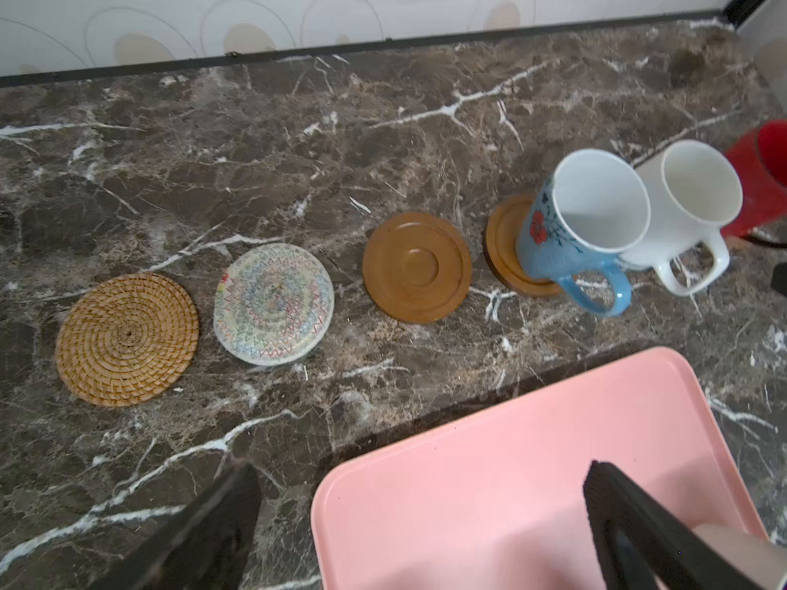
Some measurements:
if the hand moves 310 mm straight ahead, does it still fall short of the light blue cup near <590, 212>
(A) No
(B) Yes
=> (A) No
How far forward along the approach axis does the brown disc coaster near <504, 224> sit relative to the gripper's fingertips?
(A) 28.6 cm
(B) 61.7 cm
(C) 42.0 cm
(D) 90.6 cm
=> (A) 28.6 cm
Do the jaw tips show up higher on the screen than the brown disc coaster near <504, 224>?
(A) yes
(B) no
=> (B) no
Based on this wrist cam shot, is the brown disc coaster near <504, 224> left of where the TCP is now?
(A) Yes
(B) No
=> (B) No
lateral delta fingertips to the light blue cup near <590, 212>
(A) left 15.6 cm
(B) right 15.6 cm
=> (B) right 15.6 cm
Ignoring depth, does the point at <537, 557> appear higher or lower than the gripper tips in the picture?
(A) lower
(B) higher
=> (A) lower
